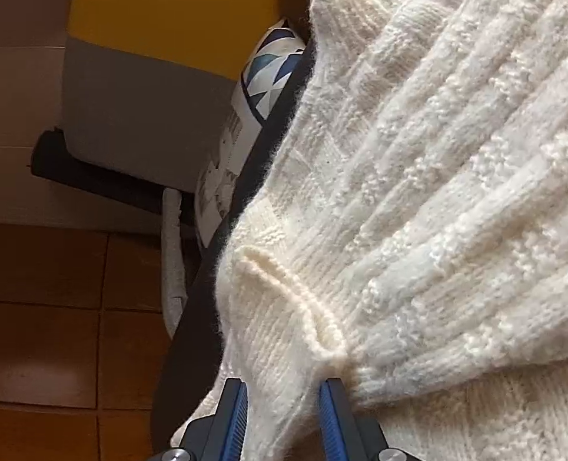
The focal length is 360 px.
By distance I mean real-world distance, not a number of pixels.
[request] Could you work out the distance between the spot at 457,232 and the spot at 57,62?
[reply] around 1152 mm
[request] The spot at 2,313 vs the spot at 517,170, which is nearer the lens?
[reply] the spot at 517,170
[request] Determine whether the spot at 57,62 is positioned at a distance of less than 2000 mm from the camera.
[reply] yep
